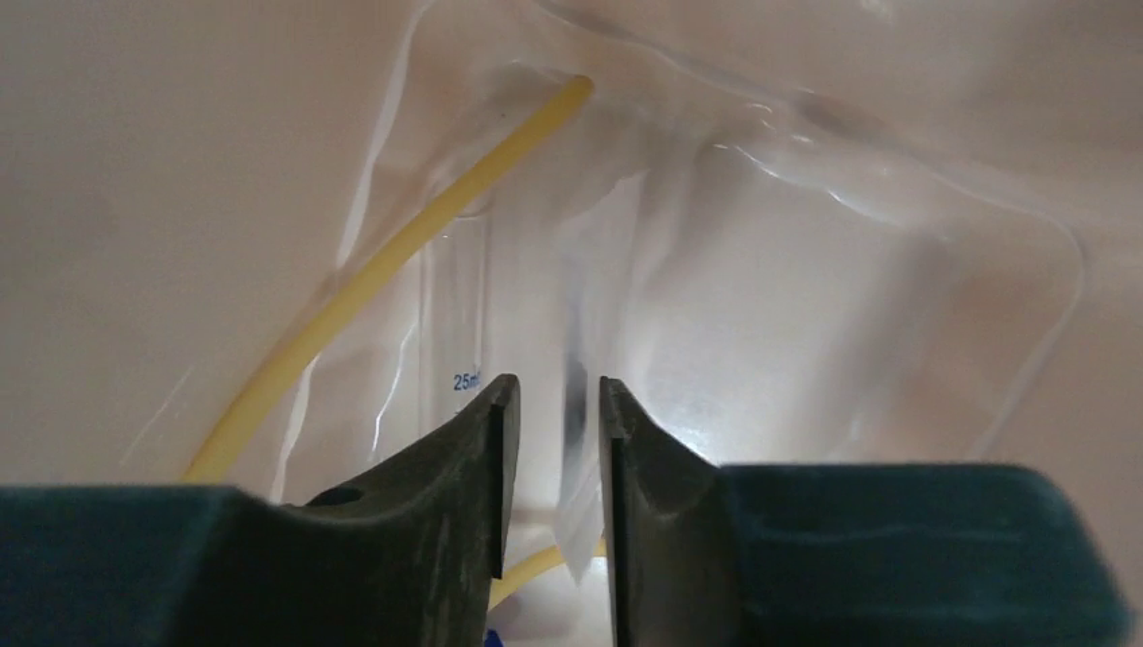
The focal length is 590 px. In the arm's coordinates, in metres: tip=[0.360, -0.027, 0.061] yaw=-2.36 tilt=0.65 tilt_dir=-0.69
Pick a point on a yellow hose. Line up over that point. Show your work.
Yellow hose: pixel (283, 367)
Where the gripper would land: (576, 345)
Offset right in the image: about -0.105 m
Offset up in the image: about -0.011 m
Image right, in the arm's axes = (cos(yaw), sin(yaw)) = (cos(-2.36), sin(-2.36)) = (-0.710, -0.704)
Image up, in the arm's axes = (-sin(yaw), cos(yaw)) = (0.704, -0.710)
Move = offset right * image right + offset up * image up = -0.105 * (-0.710, -0.704) + (-0.011) * (0.704, -0.710) = (0.067, 0.082) m
Target = tip + move = (0.360, -0.027) + (0.067, 0.082) = (0.427, 0.055) m
Length of the move = sqrt(0.067^2 + 0.082^2) = 0.106 m
Lined up already (within 0.02 m)? 0.106 >= 0.02, so no
